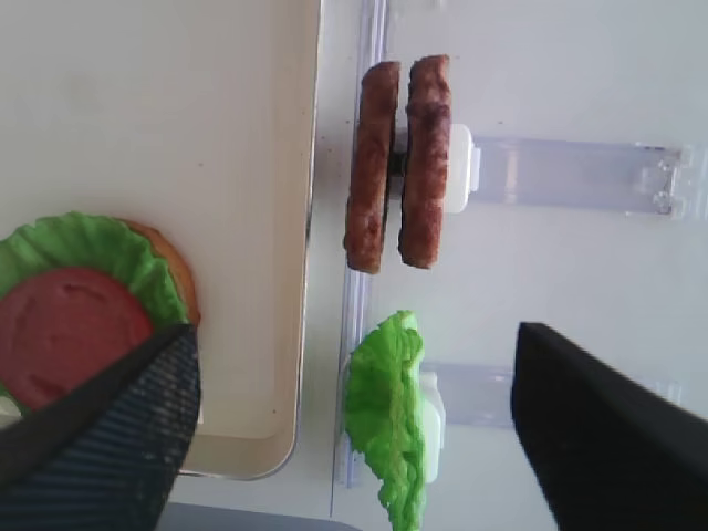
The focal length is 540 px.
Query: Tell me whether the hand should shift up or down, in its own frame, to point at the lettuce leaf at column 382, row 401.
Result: Go down.
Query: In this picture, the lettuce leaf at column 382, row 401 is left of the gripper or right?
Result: Pretty sure it's right.
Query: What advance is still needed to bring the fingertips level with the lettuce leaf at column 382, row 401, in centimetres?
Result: Around 13.5 centimetres forward.
